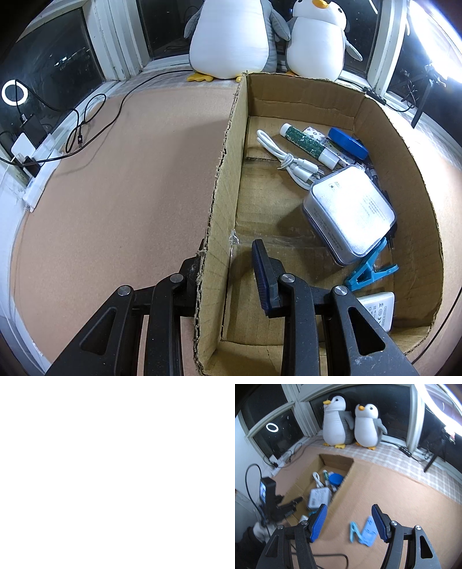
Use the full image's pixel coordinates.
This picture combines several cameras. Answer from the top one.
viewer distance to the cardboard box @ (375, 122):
14.8 cm
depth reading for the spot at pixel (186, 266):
8.7 cm
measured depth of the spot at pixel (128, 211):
15.9 cm
